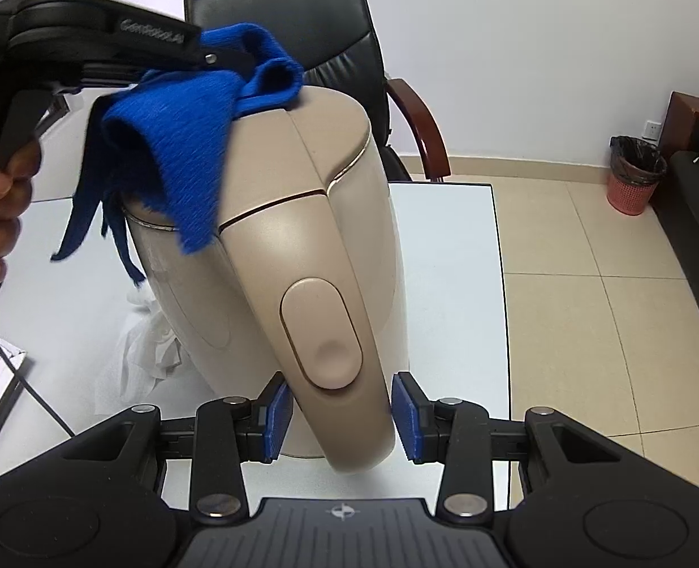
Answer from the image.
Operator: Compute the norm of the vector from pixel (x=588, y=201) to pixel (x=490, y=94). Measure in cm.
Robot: 62.7
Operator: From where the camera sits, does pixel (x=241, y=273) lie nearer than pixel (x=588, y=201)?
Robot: yes
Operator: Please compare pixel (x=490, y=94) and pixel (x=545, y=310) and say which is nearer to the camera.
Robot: pixel (x=545, y=310)
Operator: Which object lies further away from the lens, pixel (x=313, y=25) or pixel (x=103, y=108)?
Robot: pixel (x=313, y=25)
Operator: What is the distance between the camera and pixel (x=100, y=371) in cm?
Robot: 37.8
